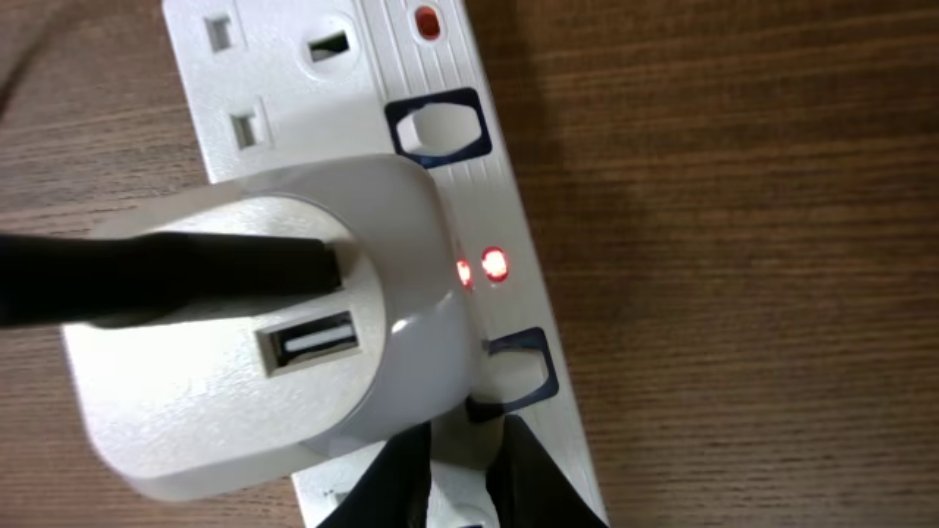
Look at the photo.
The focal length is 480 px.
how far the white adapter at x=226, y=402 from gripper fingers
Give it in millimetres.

around 45mm

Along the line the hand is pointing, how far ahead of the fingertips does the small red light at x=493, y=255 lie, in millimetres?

around 20mm

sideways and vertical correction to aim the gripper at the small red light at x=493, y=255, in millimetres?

right 6mm, up 31mm

